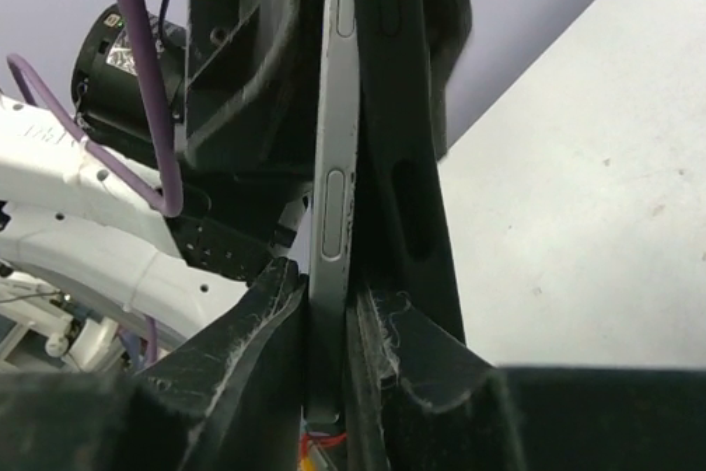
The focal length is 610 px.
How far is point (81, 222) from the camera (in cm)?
45.2
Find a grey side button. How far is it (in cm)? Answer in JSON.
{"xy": [334, 188], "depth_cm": 11.2}
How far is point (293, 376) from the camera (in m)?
0.111
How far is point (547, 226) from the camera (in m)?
0.499
